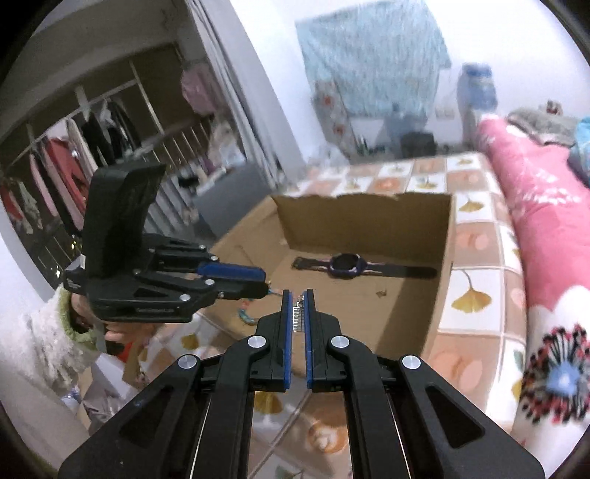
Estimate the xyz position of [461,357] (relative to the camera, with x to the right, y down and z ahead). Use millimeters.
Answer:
(166, 120, 169)

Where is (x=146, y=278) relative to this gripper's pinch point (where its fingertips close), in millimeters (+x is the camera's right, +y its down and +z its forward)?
(-113, -10, 4)

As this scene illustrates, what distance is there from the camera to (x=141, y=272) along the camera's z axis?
137mm

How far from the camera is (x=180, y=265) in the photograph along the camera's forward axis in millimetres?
185

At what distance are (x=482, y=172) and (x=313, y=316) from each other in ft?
1.698

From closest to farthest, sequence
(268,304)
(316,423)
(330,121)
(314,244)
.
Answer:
(316,423), (268,304), (314,244), (330,121)

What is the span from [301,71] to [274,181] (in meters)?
1.120

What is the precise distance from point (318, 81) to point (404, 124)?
83.7 centimetres

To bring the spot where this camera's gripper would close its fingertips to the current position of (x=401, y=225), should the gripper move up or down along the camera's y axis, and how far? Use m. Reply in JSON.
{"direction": "up", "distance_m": 0.058}

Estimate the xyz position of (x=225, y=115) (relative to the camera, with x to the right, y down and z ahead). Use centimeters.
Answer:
(-74.4, -122.2, 185.8)

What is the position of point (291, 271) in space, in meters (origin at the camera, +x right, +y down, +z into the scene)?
(-0.018, 0.051, 0.390)

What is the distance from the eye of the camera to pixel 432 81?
1.258 meters

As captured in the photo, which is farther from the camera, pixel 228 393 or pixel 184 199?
pixel 184 199

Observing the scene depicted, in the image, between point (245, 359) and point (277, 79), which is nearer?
point (245, 359)

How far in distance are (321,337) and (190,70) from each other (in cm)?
291.1

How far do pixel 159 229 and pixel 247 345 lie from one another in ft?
8.671

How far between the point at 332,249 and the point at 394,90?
6.123 ft

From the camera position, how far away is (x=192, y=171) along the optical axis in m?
2.369

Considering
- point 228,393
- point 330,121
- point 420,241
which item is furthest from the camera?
point 330,121

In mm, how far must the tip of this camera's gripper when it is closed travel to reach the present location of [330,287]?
206

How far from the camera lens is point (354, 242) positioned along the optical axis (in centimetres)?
34.1

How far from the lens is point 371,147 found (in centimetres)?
194.9

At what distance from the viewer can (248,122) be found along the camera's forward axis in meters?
1.705

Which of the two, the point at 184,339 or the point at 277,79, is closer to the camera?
the point at 184,339

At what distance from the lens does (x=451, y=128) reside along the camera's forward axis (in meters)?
1.444

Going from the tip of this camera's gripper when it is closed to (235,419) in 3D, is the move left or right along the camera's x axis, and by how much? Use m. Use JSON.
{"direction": "left", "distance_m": 0.018}

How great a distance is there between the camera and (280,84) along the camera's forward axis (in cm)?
153.6
